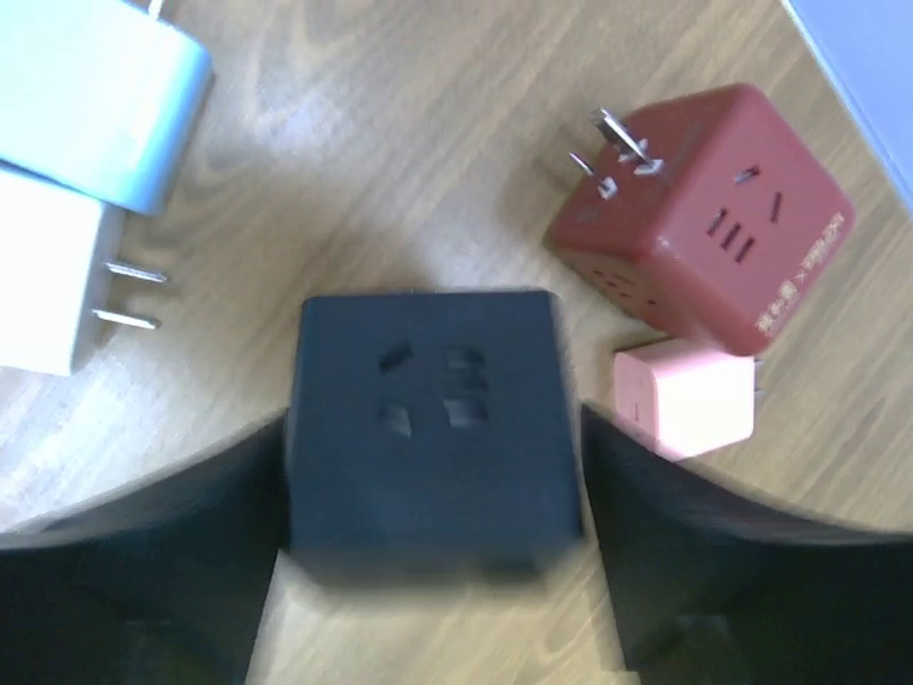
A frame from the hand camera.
**When the black cube seen at (x=432, y=450) is moved over to the red plug, does it end up farther from the camera or closer to it?
[A] closer
[B] farther**
[B]

**Someone wants to drag the black cube seen at (x=432, y=450) to the red plug. Do they drag it right or left in the picture?
[A] left
[B] right**
[B]

